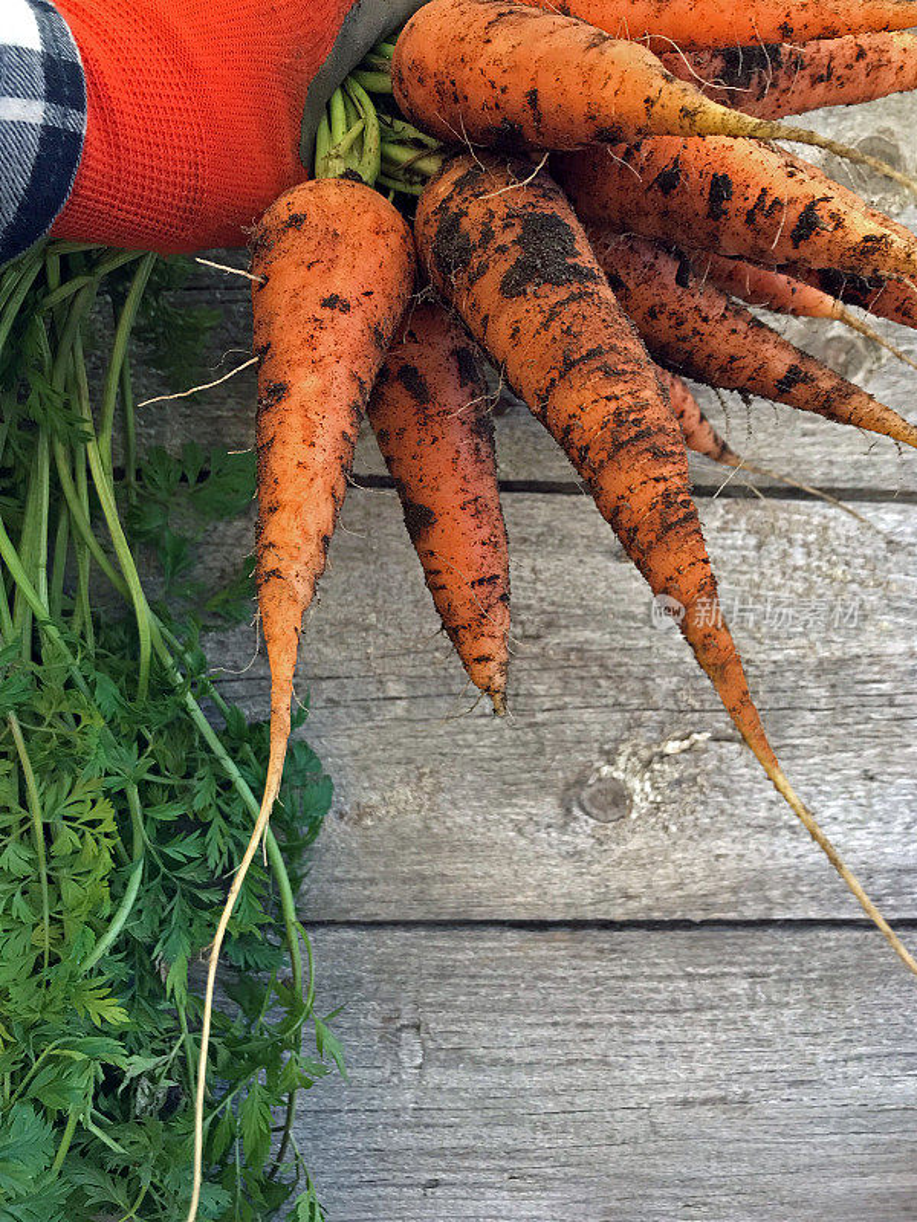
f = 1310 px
Hey, how wide's the carrot @ (448, 484) in inches? Just the number.

1.1

Find the depth of the carrot @ (448, 484). (in inches) Just the number.

14.9

